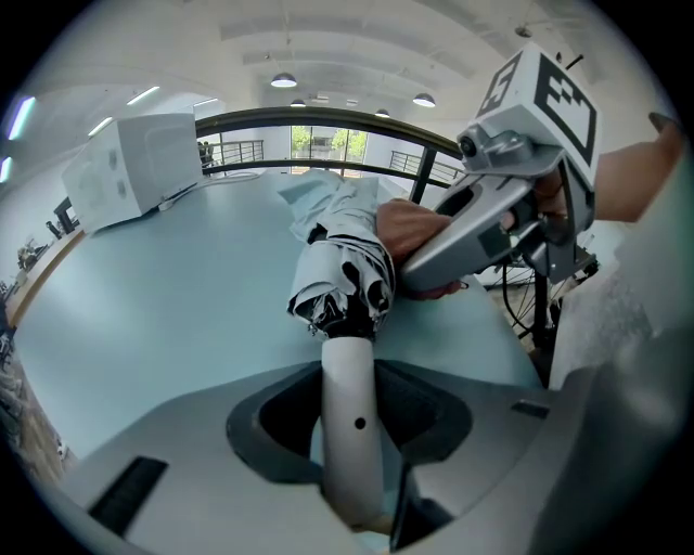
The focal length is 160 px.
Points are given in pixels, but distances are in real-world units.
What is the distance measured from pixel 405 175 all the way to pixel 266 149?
6.40 metres

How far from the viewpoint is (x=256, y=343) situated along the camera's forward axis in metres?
0.11

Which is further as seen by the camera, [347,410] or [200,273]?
[200,273]

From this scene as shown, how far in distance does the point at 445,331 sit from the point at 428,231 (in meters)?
0.10

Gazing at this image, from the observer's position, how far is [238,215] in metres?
0.26

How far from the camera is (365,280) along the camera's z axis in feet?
0.33

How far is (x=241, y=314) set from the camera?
127 mm

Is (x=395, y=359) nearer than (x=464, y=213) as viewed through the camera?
No

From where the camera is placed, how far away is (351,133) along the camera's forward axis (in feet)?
14.14

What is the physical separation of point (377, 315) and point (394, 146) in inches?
258.72

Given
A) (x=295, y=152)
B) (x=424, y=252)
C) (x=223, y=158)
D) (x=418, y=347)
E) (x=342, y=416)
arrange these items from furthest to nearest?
1. (x=295, y=152)
2. (x=223, y=158)
3. (x=418, y=347)
4. (x=424, y=252)
5. (x=342, y=416)

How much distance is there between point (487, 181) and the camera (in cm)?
8.4

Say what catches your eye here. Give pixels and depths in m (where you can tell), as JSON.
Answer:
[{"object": "bunched canopy", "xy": [347, 272], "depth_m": 0.102}, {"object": "cloth", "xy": [352, 222]}, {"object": "dark railing", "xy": [326, 120]}, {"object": "white box-shaped appliance", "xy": [135, 163]}]

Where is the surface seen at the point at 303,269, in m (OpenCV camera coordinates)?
(-0.028, -0.007, 0.105)

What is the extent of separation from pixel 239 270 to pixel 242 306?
53 millimetres

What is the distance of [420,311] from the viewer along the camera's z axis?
155 millimetres

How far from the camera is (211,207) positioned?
28.5 centimetres

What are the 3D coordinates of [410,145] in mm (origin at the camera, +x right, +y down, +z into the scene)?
(2191, -4607, 4445)
